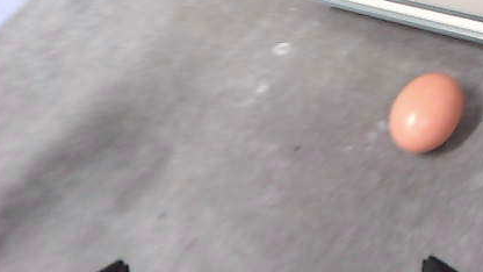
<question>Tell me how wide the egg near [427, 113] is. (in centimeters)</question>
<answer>Just about 4.5 cm.</answer>
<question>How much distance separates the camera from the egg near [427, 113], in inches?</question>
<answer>Somewhere near 13.3 in.</answer>
